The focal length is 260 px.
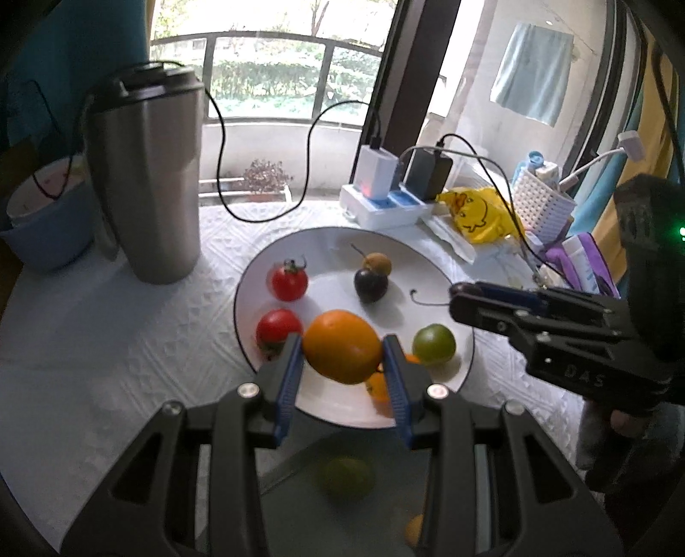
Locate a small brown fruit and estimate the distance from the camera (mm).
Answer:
(378, 262), 221 mm

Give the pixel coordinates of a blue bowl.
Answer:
(39, 214)

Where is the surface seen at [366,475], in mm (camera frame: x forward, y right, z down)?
(102, 13, 99)

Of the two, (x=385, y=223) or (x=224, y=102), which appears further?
(x=224, y=102)

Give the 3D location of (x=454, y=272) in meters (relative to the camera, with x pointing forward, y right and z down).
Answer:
(0.277, 0.130, -0.004)

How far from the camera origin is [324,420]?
117 millimetres

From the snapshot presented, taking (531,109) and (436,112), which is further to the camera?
(436,112)

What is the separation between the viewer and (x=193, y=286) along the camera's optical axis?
7.61 inches

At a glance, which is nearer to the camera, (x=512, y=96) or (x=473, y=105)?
(x=512, y=96)

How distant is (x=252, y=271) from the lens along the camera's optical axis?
0.601 feet

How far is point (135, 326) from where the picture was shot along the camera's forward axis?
15.1cm

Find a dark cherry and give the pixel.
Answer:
[370,285]

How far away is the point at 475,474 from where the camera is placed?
0.043 m

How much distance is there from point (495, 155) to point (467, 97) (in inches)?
20.38

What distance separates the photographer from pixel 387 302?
219 millimetres

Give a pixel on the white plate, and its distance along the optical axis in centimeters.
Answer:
[338,240], 23.8 centimeters

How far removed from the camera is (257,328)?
0.151 meters

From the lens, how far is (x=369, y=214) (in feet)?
0.949

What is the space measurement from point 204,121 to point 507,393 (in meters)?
1.892

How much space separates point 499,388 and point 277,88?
1.852 m

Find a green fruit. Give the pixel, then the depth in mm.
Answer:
(433,344), 166 mm

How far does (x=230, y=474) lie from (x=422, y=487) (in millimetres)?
135

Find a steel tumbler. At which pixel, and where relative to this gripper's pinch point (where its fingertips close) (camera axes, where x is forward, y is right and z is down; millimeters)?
[148, 180], offset (-6, -121, -95)
